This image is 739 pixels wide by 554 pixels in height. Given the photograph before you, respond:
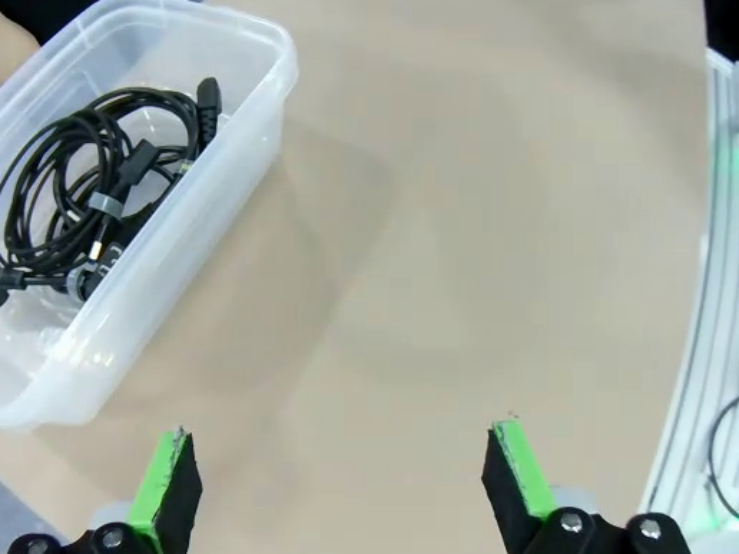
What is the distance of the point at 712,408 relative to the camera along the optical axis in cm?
51.9

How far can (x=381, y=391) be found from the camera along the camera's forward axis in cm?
35.9

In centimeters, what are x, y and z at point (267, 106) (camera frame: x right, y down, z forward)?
(-6.7, -11.4, 32.8)

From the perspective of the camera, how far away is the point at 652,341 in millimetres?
391

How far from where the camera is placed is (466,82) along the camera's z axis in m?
0.49

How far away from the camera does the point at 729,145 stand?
27.74 inches

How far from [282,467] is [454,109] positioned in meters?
0.35

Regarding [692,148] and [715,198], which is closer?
[692,148]

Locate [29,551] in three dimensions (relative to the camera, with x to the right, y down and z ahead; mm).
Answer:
(-66, 53, 75)

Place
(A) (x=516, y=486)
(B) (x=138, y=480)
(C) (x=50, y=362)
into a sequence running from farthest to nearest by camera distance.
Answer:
(B) (x=138, y=480) > (C) (x=50, y=362) > (A) (x=516, y=486)

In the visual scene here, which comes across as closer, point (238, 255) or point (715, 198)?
point (238, 255)

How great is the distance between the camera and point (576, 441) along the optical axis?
1.157 feet

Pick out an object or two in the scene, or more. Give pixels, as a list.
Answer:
- clear plastic bin [252, 115]

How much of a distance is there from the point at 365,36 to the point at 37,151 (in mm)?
341

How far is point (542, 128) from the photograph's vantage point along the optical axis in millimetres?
473

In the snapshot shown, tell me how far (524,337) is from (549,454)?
91mm

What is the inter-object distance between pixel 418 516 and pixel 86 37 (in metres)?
0.46

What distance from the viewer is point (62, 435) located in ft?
1.06
